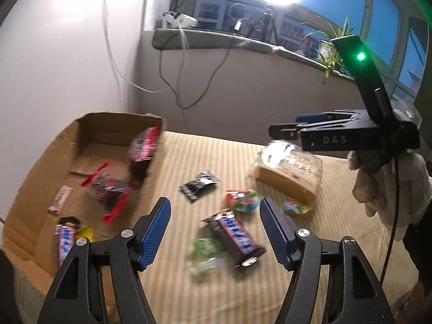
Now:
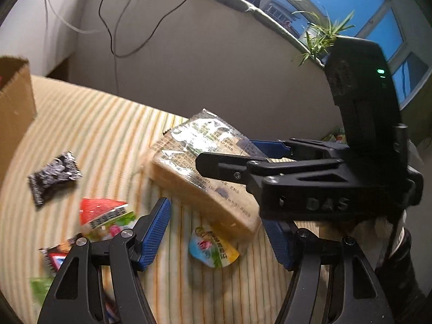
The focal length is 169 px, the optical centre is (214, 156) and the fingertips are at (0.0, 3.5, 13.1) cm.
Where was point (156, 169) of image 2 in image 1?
[260, 171]
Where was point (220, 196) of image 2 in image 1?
[294, 178]
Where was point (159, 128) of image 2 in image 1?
[251, 153]
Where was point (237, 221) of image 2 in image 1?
[305, 188]
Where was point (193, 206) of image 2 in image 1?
[280, 188]
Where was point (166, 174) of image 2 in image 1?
[266, 172]
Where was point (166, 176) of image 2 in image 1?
[266, 173]
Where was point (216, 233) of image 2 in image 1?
[296, 200]
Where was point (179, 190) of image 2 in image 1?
[272, 181]
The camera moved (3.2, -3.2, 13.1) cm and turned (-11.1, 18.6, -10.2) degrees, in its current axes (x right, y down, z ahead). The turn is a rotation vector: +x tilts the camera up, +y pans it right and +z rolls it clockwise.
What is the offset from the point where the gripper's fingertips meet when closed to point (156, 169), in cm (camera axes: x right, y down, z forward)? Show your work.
Match in image 1: (260, 171)
Lens distortion: too large to triangulate
Depth ≈ 12.4 cm
Right of the camera ≈ -4.5 cm
Down from the camera ≈ 1.0 cm
From the fingertips = (right, down, depth) - fingertips = (-4.5, 1.0, 12.4) - (0.0, 3.5, 13.1) = (-4.5, -2.5, -0.7) cm
Between the fingers? no
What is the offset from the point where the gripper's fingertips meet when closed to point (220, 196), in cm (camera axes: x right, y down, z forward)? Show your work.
Match in image 1: (294, 178)
Lens distortion: too large to triangulate
Depth ≈ 12.9 cm
Right of the camera = (x - centre x) * depth / focal length = (220 - 214) * 12.9 / 169 = 0.5 cm
Down from the camera = (y - centre y) * depth / focal length = (196 - 156) * 12.9 / 169 = 3.1 cm
From the fingertips = (right, down, depth) - fingertips = (0.5, 3.1, 12.9) - (0.0, 3.5, 13.1) = (0.5, -0.4, -0.2) cm
Between the fingers? yes
